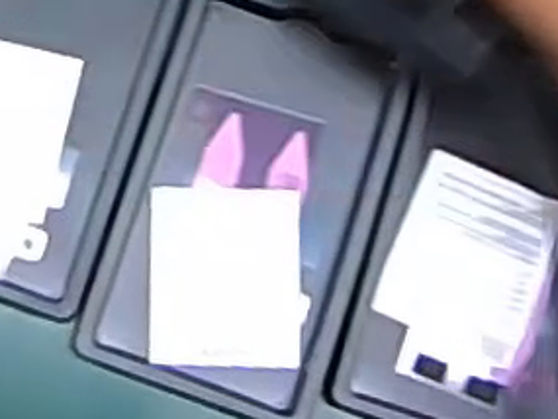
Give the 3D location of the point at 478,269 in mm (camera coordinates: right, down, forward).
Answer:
(74, 22, 486)

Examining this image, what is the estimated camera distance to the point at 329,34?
1.570 feet

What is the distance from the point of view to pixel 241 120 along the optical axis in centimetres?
47.7

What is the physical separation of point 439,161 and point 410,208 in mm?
23

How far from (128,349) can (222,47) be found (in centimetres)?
12.5

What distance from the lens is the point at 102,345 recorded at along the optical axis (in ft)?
1.50

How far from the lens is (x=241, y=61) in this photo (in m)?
0.48

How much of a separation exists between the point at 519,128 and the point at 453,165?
0.03 meters

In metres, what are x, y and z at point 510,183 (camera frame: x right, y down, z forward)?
(0.088, -0.011, 0.492)

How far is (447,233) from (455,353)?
0.04 m

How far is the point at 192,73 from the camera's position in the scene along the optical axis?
1.549 ft

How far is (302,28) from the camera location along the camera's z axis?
480mm

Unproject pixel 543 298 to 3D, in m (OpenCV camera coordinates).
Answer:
(0.097, 0.033, 0.487)

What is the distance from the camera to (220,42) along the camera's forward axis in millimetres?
477

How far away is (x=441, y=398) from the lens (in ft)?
1.57

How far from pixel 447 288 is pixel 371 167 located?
0.180 ft

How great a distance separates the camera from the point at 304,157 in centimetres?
48.0

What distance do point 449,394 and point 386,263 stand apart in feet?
0.18
